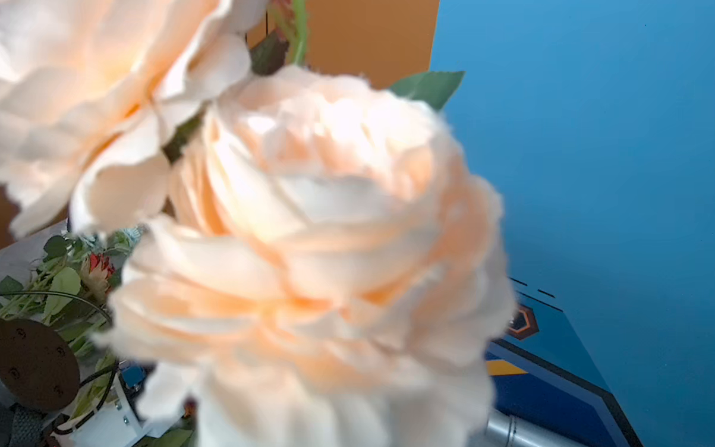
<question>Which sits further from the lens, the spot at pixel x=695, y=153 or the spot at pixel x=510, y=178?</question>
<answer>the spot at pixel x=510, y=178</answer>
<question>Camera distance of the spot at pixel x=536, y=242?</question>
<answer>approx. 42.3 cm</answer>
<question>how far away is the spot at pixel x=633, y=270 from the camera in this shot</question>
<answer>approx. 39.1 cm</answer>
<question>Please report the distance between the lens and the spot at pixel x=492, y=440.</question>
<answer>approx. 47.5 cm</answer>
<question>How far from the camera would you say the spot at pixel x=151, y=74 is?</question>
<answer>approx. 5.9 cm</answer>
